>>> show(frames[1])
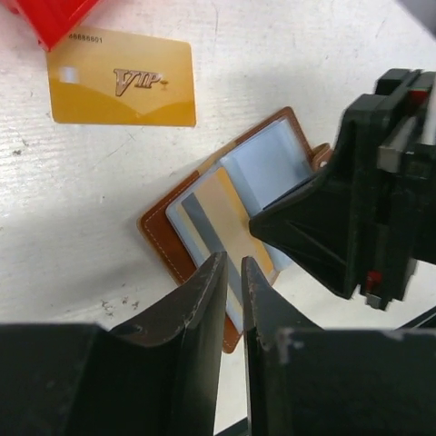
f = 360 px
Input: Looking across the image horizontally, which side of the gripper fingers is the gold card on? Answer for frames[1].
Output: left
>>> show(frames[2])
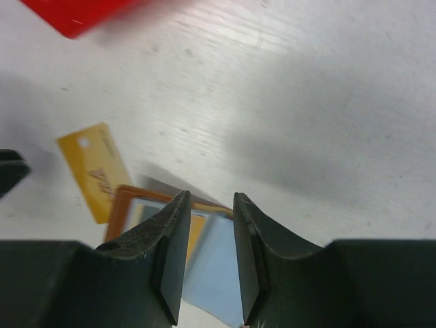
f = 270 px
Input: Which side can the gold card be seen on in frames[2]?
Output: left
